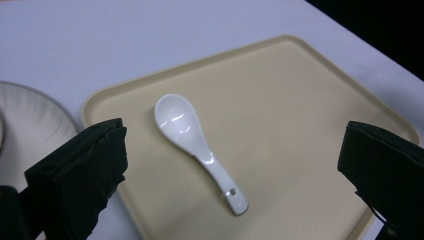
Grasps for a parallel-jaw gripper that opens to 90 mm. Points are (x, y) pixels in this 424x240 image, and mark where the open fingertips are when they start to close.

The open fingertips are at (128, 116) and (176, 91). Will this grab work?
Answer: No

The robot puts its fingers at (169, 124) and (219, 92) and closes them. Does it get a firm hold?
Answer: No

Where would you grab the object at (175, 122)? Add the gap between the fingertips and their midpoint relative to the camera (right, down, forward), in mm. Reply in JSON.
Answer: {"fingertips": [[159, 151], [208, 118]], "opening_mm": 69, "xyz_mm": [-28, 14, 231]}

